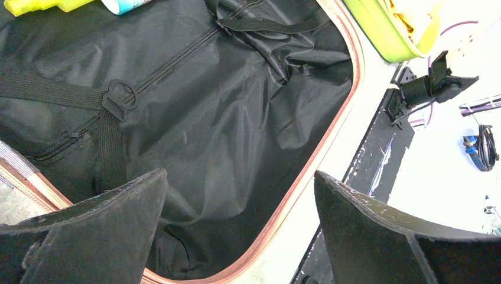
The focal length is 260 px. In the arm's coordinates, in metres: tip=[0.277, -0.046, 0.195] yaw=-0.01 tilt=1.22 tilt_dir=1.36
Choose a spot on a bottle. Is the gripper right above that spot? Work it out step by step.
Bottle: pixel (18, 11)
Where the gripper would land: (173, 193)
Error right in the picture ≈ -0.172 m
Error up in the picture ≈ 0.169 m
Picture right, in the arm's axes = (cos(yaw), sin(yaw)) = (cos(-0.01), sin(-0.01)) = (1.000, -0.010)
Picture up, in the arm's axes = (-sin(yaw), cos(yaw)) = (0.010, 1.000)
Move = error right × picture right + error up × picture up = -0.172 × (1.000, -0.010) + 0.169 × (0.010, 1.000) = (-0.170, 0.171) m
Target = tip + move = (0.277, -0.046) + (-0.170, 0.171) = (0.107, 0.125) m
Length of the move = √((-0.170)² + 0.171²) = 0.241 m
Lined up (within 0.02 m)? 0.241 ≥ 0.02, so no
